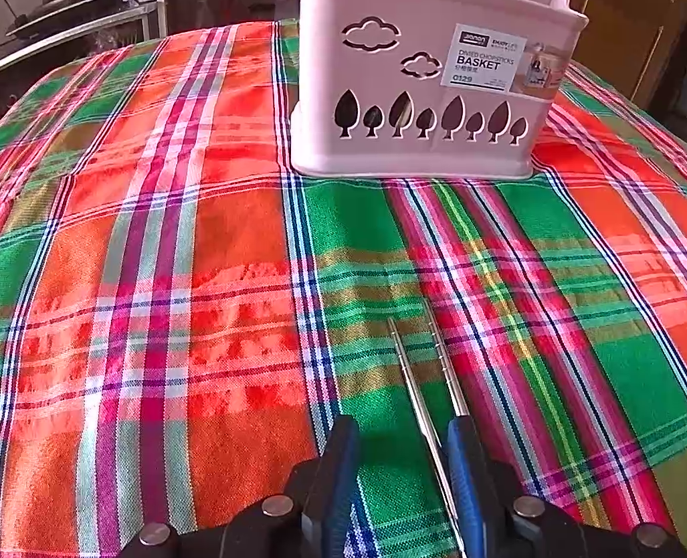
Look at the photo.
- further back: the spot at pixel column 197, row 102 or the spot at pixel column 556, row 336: spot at pixel column 197, row 102
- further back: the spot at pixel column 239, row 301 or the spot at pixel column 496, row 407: spot at pixel column 239, row 301
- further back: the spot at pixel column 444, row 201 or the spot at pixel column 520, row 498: spot at pixel column 444, row 201
